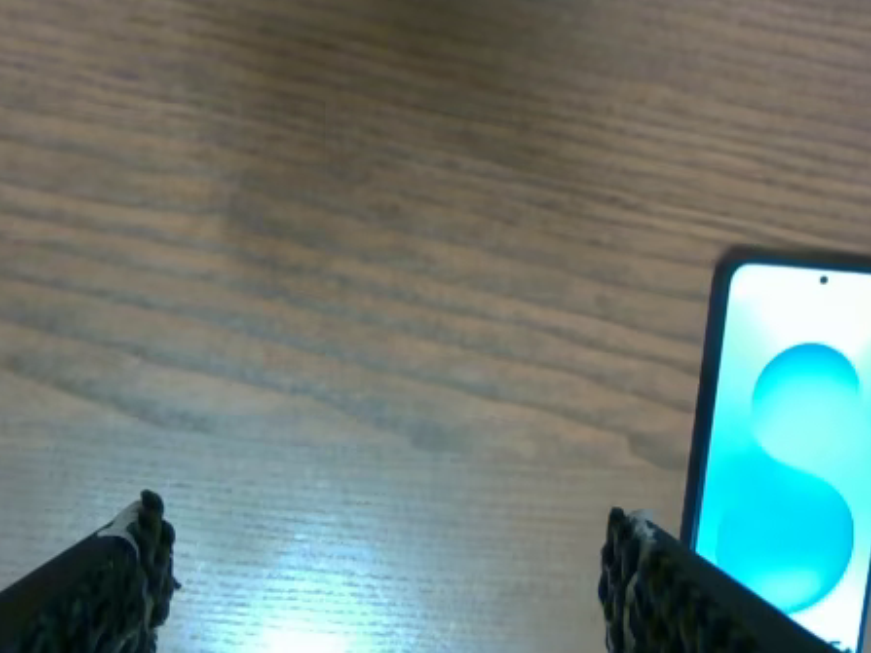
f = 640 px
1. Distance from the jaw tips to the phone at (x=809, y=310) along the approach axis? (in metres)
About 0.133 metres
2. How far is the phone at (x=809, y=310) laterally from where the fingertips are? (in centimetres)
14.8 centimetres to the right
